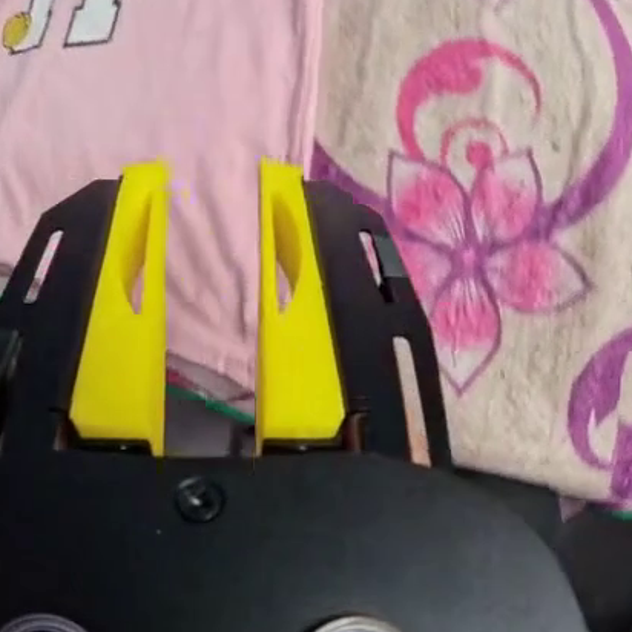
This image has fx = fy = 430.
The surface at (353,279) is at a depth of 89 millimetres.
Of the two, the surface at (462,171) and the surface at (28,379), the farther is the surface at (462,171).
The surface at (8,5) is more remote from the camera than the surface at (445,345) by 77 millimetres.
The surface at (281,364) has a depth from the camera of 76 millimetres.
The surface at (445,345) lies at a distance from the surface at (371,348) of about 183 millimetres.
